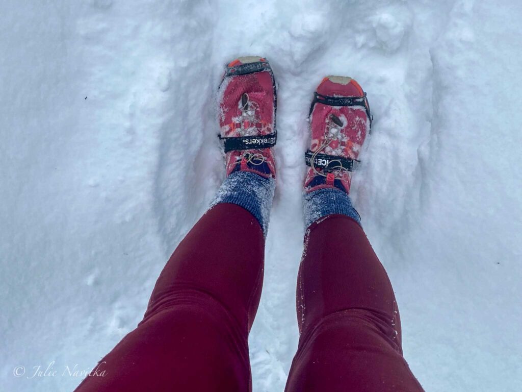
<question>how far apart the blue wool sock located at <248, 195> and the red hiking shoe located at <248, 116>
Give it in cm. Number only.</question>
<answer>19.1</answer>
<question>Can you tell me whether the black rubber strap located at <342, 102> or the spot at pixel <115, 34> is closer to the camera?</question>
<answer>spot at pixel <115, 34></answer>
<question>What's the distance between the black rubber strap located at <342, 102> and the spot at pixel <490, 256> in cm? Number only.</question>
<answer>34.9</answer>
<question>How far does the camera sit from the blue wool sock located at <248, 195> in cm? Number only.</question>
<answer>69.8</answer>
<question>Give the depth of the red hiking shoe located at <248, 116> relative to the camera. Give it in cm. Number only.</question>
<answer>82.3</answer>
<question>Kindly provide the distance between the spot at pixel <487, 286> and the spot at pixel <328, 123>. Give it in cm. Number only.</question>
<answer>37.9</answer>
